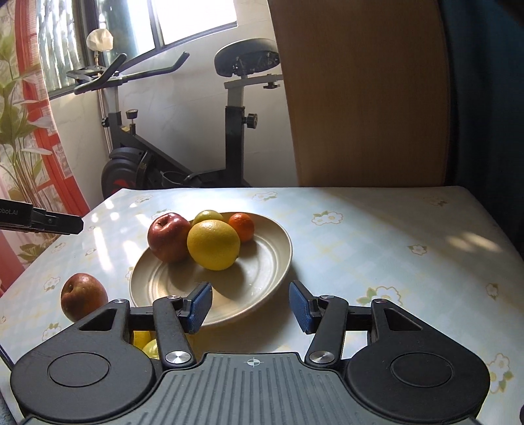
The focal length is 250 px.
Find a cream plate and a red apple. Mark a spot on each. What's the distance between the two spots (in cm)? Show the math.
Cream plate: pixel (241, 286), depth ≈ 26.2 cm
Red apple: pixel (168, 232), depth ≈ 28.6 cm
Difference in the image plane ≈ 10.8 cm
Depth difference = 28.6 - 26.2 = 2.4 cm
Straight-line distance = √(difference in the image plane² + depth difference²) = √(10.8² + 2.4²) = 11.1 cm
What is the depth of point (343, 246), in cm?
29.0
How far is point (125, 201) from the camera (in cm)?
57.8
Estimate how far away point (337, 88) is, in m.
0.358
